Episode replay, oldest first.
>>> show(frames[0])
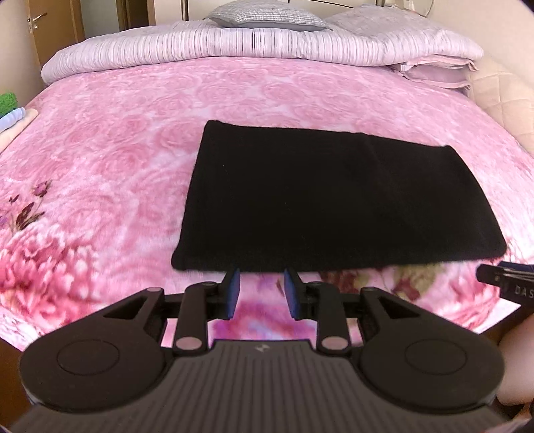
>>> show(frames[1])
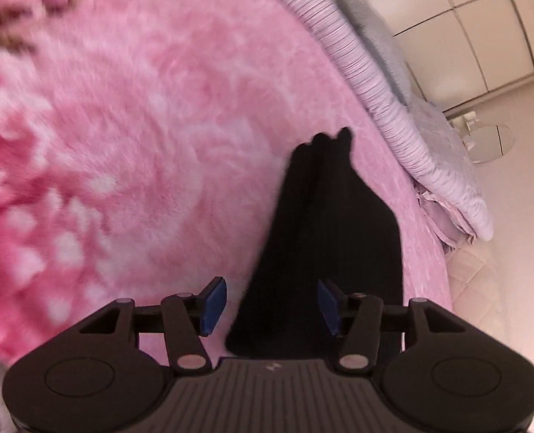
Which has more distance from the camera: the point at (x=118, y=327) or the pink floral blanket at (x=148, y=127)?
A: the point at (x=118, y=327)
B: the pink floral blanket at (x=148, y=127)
B
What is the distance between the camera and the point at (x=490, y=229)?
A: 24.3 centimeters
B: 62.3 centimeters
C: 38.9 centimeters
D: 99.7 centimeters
D
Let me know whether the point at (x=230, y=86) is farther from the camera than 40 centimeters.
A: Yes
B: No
B
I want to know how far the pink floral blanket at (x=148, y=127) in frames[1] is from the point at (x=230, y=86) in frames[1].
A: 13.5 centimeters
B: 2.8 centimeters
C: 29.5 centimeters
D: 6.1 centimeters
A
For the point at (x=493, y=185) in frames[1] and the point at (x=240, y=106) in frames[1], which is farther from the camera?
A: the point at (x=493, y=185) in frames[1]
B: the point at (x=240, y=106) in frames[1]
A
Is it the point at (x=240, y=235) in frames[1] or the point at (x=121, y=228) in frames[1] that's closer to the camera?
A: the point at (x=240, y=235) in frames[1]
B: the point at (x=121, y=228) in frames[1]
B
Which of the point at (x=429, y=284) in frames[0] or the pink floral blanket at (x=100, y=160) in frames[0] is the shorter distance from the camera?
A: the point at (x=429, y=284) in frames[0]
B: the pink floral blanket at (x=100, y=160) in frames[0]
A
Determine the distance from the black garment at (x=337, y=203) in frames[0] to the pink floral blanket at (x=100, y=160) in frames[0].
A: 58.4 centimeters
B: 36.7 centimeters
B
